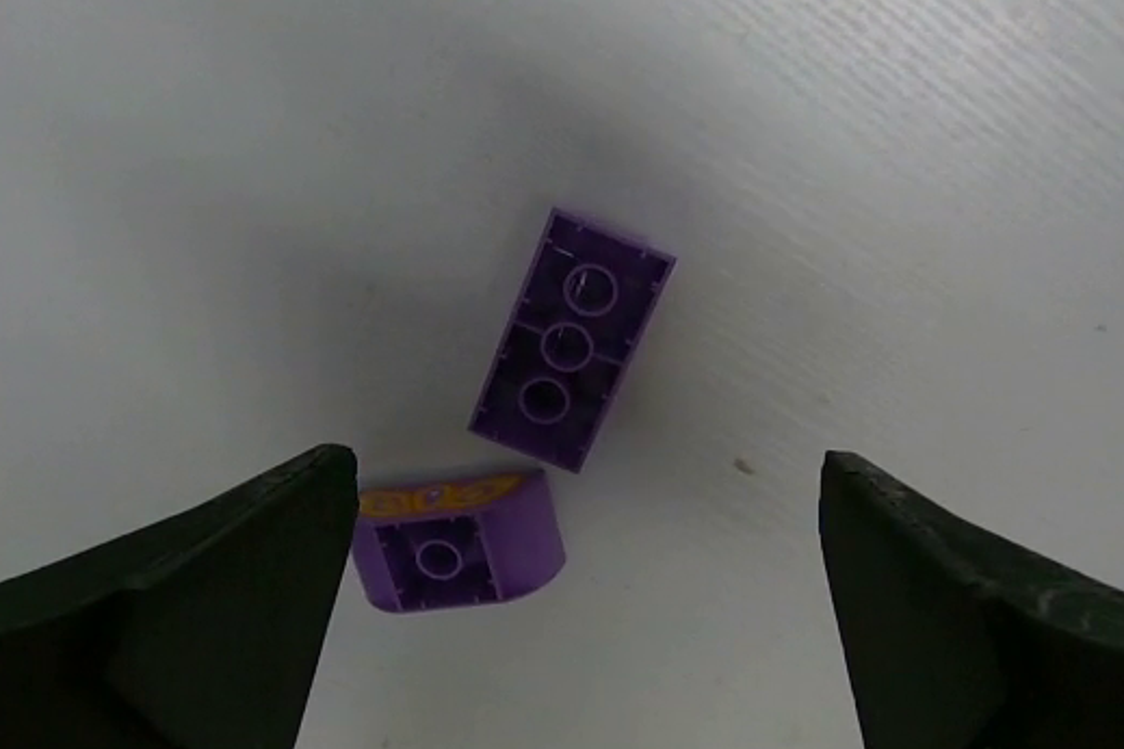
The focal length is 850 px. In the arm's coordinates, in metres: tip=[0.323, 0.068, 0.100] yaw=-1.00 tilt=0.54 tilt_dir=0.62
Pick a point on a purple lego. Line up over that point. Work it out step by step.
Purple lego: pixel (594, 284)
Spot straight below the gripper: (601, 347)
Error right in the image ≈ -0.001 m
Error up in the image ≈ 0.016 m
Image right, in the arm's axes = (cos(yaw), sin(yaw)) = (cos(-1.00), sin(-1.00)) = (0.540, -0.841)
Image up, in the arm's axes = (-sin(yaw), cos(yaw)) = (0.841, 0.540)
Move = error right × image right + error up × image up = -0.001 × (0.540, -0.841) + 0.016 × (0.841, 0.540) = (0.013, 0.009) m
Target = tip + move = (0.323, 0.068) + (0.013, 0.009) = (0.336, 0.077) m
Length of the move = √(0.013² + 0.009²) = 0.016 m
Already lined up (within 0.02 m)? 0.016 < 0.02, so yes
